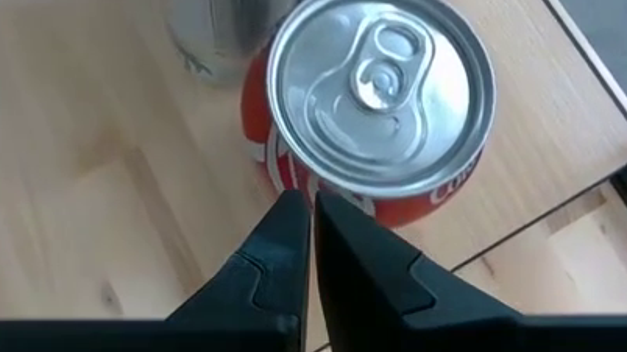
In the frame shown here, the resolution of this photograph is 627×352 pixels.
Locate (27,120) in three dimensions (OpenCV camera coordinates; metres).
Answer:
(-0.159, -0.030, 0.268)

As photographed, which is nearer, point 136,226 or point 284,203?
point 284,203

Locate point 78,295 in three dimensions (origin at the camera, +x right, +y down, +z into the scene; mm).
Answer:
(-121, 61, 258)

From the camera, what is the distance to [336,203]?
0.098 metres

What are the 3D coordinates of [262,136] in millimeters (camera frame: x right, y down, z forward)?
(-13, -10, 123)

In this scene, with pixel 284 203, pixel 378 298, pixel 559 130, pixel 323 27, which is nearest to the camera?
pixel 378 298

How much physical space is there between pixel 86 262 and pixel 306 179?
18.9cm

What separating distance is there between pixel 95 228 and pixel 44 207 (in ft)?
0.098

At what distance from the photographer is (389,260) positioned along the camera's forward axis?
0.247 ft

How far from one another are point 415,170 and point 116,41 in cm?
22.6

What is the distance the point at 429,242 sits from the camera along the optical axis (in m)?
0.241

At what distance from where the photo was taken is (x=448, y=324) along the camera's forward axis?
0.195ft

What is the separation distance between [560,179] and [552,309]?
0.260 feet

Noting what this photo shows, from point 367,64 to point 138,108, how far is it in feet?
0.635

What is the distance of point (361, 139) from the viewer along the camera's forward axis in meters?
0.117

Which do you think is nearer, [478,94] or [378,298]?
[378,298]

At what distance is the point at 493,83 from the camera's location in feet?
0.402

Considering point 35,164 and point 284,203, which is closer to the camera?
point 284,203

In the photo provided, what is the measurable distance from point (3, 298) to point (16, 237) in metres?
0.031

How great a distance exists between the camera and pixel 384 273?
7.1 cm

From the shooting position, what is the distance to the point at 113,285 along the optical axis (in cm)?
26.1

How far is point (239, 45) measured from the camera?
194 millimetres

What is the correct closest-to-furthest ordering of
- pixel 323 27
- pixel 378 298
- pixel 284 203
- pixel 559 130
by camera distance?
pixel 378 298 → pixel 284 203 → pixel 323 27 → pixel 559 130
